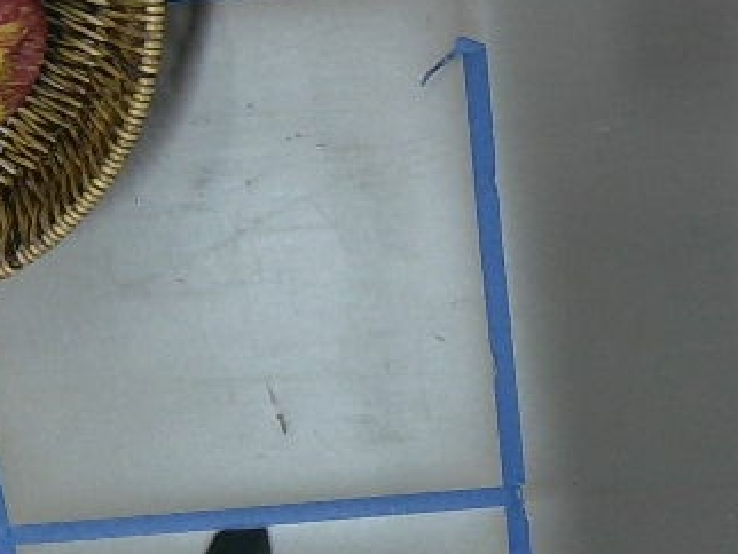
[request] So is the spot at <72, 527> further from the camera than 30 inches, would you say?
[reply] No
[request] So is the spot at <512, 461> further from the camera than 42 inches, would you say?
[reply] No
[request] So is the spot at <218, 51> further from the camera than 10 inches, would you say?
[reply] Yes
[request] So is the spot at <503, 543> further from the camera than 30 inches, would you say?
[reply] No
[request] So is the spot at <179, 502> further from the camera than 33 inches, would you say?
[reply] No
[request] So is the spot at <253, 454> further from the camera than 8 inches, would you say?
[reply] Yes
